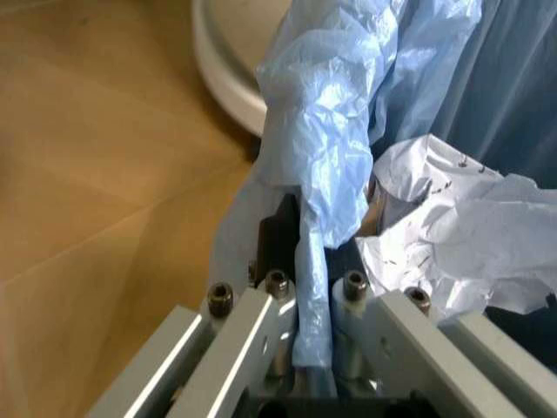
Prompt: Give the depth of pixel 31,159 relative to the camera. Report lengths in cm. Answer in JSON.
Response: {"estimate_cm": 43.7}

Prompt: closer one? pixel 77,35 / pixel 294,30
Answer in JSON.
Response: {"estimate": "pixel 294,30"}

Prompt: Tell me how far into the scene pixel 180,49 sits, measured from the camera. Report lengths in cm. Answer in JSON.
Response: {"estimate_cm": 57.0}

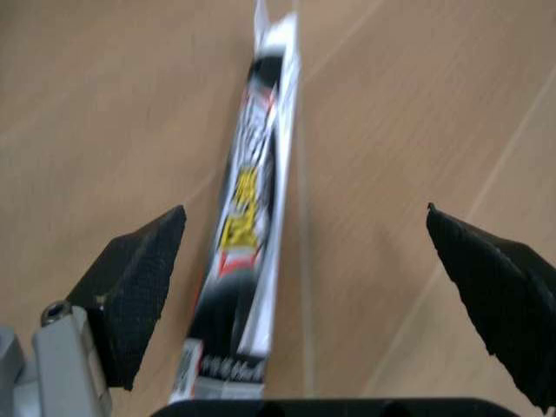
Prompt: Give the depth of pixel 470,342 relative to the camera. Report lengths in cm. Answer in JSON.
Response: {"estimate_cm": 14.4}

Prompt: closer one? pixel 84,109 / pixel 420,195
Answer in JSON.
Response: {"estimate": "pixel 420,195"}

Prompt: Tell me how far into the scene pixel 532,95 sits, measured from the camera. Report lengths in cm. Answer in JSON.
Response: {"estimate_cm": 19.5}

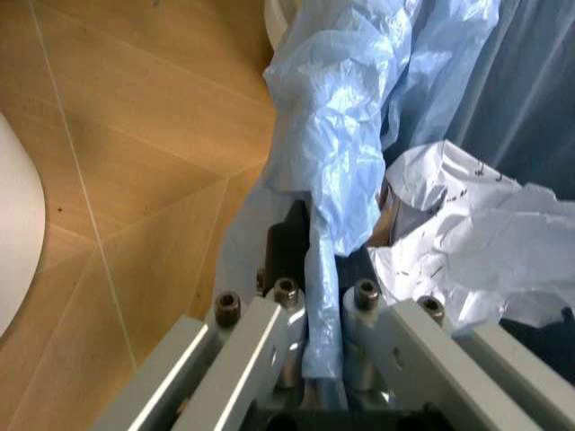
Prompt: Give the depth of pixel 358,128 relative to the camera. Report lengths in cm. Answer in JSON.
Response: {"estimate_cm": 11.1}

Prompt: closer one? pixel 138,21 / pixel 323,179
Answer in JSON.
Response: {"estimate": "pixel 323,179"}

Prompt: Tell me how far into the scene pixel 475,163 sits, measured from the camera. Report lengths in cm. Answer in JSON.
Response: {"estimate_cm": 20.0}

